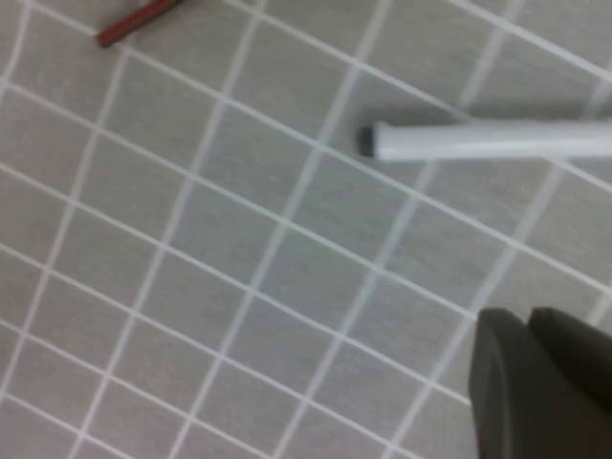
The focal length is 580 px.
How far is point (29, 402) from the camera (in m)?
0.32
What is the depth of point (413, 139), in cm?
24.6
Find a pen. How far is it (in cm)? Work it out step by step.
Position in the image: (497, 141)
Endpoints: (483, 120), (483, 159)
Span in pixels = 159 - 120 = 39 px
Actual span ~ 1.7 cm
Depth = focal length * actual span / span in pixels = 580 * 1.7 / 39 = 25.3 cm
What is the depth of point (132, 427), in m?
0.32
